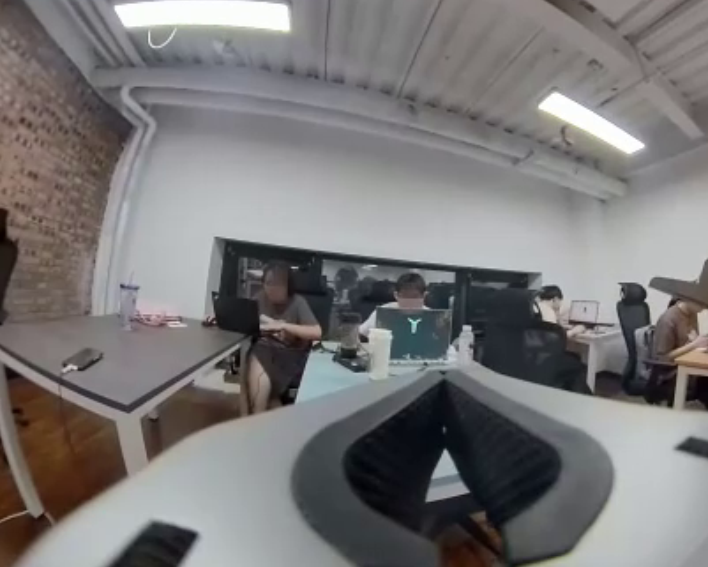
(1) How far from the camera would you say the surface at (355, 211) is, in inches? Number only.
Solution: 96.4
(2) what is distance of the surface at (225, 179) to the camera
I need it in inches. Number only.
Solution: 91.7
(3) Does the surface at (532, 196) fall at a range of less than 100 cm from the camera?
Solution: no
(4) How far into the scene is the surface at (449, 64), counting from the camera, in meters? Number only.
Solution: 1.586
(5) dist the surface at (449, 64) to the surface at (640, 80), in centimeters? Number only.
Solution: 146.5
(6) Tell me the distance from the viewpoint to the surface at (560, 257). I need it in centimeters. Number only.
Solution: 262.6
